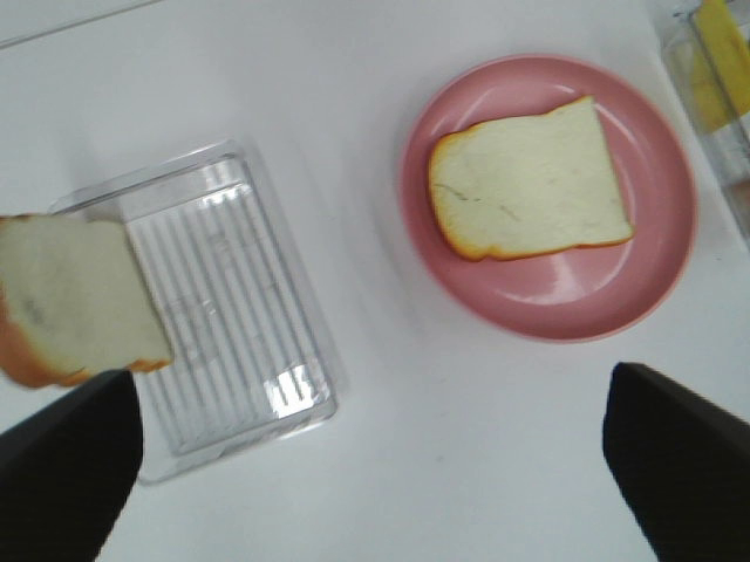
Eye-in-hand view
Compared with the jaws, the bread slice at (524, 186) is off to the right.
The fingertips would draw level with the bread slice at (524, 186) after a forward move of 298 mm.
